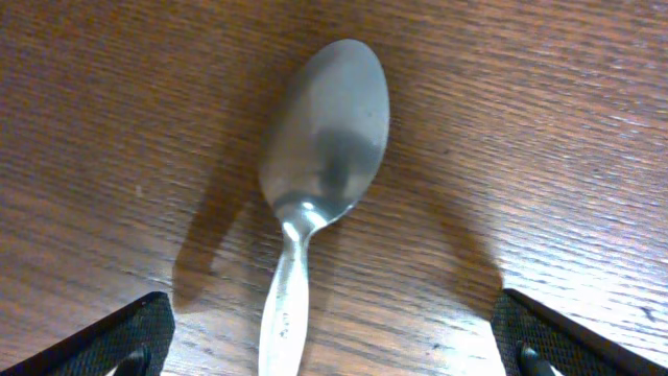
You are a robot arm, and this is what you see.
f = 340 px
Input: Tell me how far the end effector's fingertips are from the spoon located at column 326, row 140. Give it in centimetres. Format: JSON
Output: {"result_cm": 4.8}
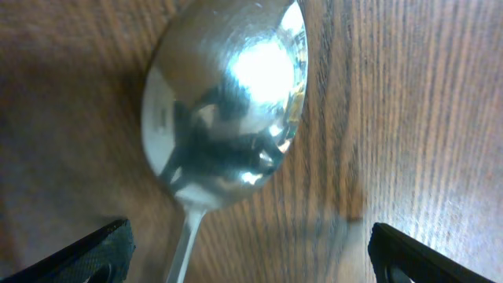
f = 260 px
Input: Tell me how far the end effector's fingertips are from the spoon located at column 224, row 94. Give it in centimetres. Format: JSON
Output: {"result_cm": 5.3}
